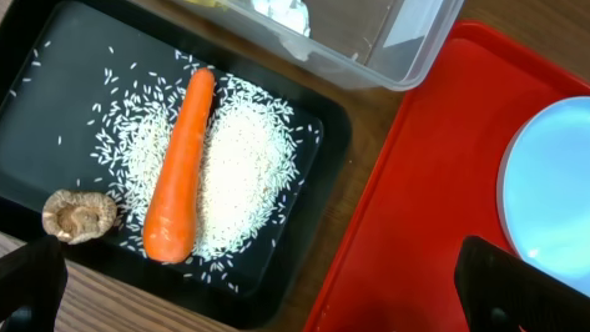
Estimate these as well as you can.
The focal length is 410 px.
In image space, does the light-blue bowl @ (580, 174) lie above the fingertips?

Yes.

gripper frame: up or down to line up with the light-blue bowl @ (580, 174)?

The gripper should go down.

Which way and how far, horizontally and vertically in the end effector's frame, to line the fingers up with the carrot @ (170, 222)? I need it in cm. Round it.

The gripper should go 7 centimetres left and 13 centimetres down.

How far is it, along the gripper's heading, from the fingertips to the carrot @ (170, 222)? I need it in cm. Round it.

The carrot @ (170, 222) is 16 centimetres ahead.

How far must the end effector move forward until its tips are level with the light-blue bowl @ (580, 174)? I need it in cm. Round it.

The light-blue bowl @ (580, 174) is 26 centimetres ahead.

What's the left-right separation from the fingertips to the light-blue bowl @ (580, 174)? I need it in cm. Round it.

31 centimetres right, approximately.

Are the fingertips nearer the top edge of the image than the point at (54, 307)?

Yes.

